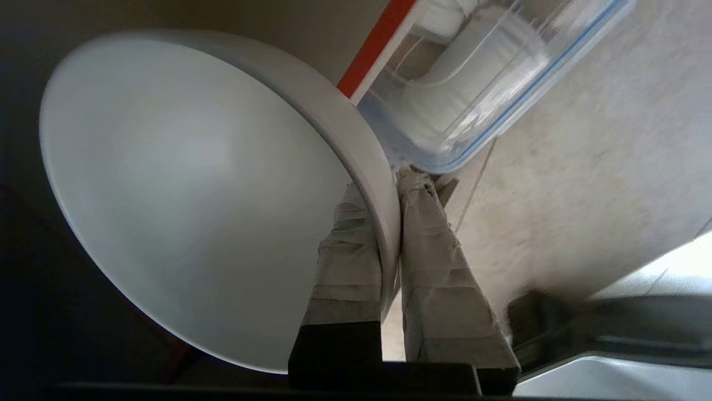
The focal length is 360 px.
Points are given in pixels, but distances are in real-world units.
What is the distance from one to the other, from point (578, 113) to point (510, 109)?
289mm

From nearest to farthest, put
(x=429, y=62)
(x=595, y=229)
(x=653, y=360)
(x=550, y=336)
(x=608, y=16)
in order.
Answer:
1. (x=608, y=16)
2. (x=429, y=62)
3. (x=653, y=360)
4. (x=550, y=336)
5. (x=595, y=229)

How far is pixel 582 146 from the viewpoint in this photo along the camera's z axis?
1.822ft

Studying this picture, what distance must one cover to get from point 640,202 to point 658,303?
0.169 metres

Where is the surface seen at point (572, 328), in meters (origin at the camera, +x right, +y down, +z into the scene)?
(0.294, 0.175, 0.490)

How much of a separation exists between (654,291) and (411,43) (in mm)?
591

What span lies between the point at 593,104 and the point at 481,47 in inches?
12.41

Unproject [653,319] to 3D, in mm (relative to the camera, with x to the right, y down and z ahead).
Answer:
(419, 167, 504)

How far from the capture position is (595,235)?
0.602 meters

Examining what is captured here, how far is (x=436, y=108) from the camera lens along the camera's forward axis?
1.162 ft

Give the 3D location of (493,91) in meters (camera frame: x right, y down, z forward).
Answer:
(0.122, -0.102, 0.326)

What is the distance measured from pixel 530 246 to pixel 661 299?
0.211 metres

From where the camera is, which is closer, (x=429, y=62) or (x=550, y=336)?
(x=429, y=62)

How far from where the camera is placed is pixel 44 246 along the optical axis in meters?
0.367

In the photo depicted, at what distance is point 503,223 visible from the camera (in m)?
0.662

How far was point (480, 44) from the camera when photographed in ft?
1.045

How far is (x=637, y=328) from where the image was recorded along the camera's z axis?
0.462 meters

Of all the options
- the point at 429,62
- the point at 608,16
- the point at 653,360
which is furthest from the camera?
the point at 653,360

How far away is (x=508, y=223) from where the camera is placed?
65.8cm

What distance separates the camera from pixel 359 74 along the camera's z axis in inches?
6.87

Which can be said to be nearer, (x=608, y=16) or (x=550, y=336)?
(x=608, y=16)

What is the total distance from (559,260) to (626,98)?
0.952 ft
